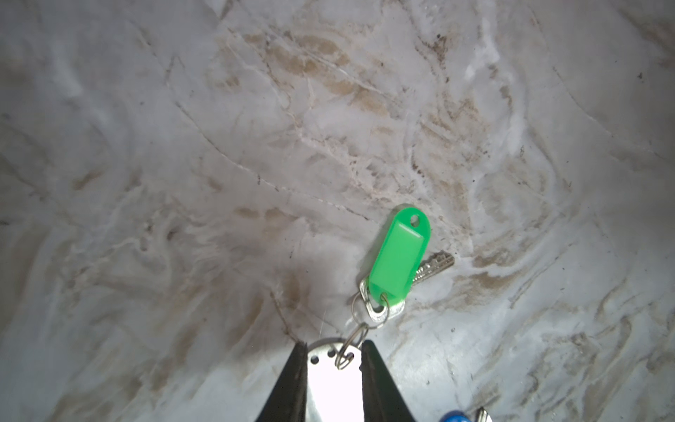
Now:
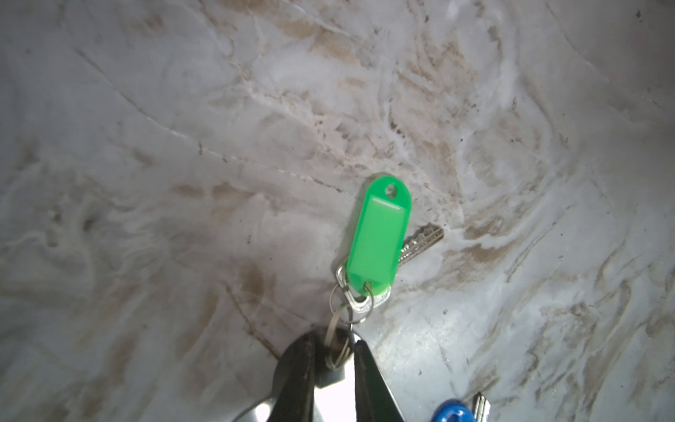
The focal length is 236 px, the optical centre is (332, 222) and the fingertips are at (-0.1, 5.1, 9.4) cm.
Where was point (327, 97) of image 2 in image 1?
[361, 142]
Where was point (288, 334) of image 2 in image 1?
[317, 337]
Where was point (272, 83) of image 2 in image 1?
[318, 130]
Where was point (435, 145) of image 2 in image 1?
[450, 184]
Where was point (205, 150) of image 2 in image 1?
[262, 181]
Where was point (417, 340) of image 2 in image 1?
[427, 353]
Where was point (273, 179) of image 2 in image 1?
[313, 206]
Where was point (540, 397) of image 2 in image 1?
[539, 418]
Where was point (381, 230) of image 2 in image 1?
[400, 252]
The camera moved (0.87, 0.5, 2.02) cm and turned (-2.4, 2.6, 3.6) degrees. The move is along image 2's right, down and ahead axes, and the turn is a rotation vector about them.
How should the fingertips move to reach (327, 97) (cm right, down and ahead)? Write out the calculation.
Same point in image 1: (361, 142)
Lens distortion: small
Without the rotation = (361, 142) rotated by (2.4, -2.6, -3.6) degrees = (345, 130)
Disparity in y = 130 - 97 = 33 px
Pixels from centre = 130 - 222 = -92 px
Depth = (focal length * move down - pixels from centre * move ahead) / disparity = (236 * 0.5 - (-92) * 2.02) / 33 = (118 - (-185.84)) / 33 = 303.84 / 33 = 9.2 cm
Right of the camera ≈ -0.2 cm
Down from the camera ≈ -4.6 cm
From the fingertips = (right, down, depth) - fingertips = (-0.2, -4.6, 9.2) - (-0.1, 5.1, 9.4) = (-0.1, -9.7, -0.2) cm
Between the fingers? no
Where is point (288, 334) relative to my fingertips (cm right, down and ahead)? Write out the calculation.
Same point in image 1: (317, 337)
Lens distortion: small
Without the rotation = (317, 337) rotated by (2.4, -2.6, -3.6) degrees = (313, 326)
Disparity in x = 313 - 288 = 25 px
Pixels from centre = 313 - 332 = -19 px
Depth = (focal length * move right - pixels from centre * move ahead) / disparity = (236 * 0.87 - (-19) * 2.02) / 25 = (205.32 - (-38.38)) / 25 = 243.7 / 25 = 9.7 cm
Right of the camera ≈ -1.8 cm
Down from the camera ≈ 4.3 cm
From the fingertips = (right, down, depth) - fingertips = (-1.8, 4.3, 9.7) - (-0.1, 5.1, 9.4) = (-1.7, -0.8, 0.3) cm
Between the fingers? maybe
